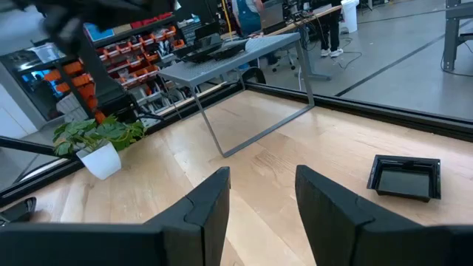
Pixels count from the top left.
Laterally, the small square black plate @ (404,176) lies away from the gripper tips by 17.7 centimeters to the right.
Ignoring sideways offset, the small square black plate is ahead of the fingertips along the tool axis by 13.7 centimeters.
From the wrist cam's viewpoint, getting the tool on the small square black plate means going down.
